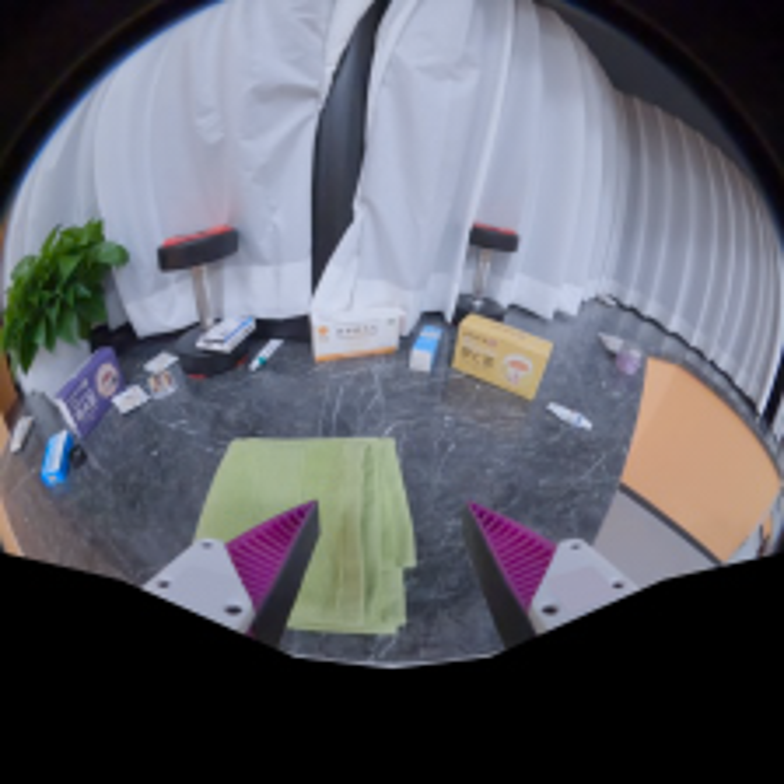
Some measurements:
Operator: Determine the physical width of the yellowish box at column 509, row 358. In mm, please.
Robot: roughly 103 millimetres
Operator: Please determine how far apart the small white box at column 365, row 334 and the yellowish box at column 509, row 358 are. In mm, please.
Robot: roughly 272 millimetres
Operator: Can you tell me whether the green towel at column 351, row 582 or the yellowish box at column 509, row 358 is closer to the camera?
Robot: the green towel
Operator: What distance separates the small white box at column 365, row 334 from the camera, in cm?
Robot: roughly 58 centimetres
